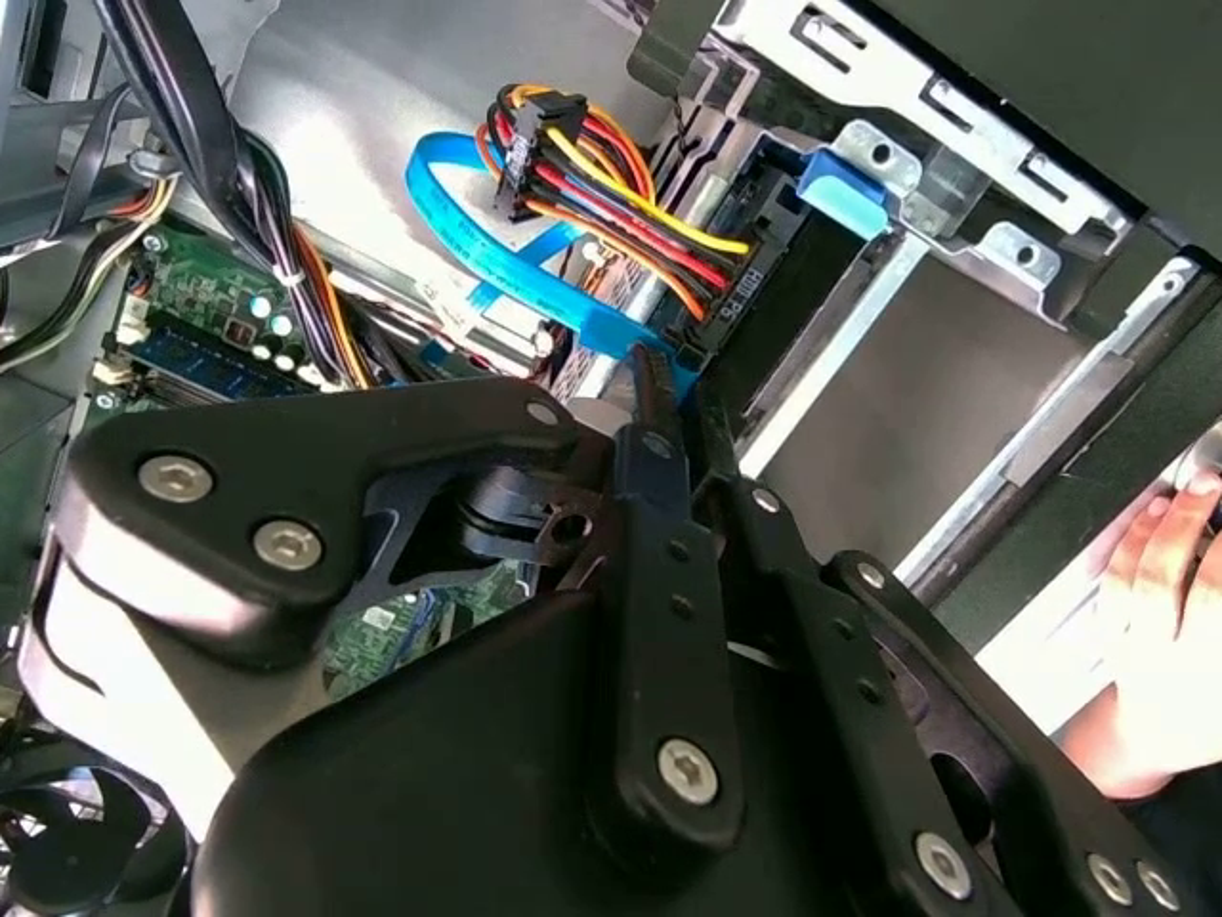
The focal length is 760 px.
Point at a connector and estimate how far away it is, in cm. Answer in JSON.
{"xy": [548, 109], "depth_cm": 13.5}
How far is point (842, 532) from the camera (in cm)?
23.6
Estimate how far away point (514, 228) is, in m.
0.291
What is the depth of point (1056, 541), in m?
0.155
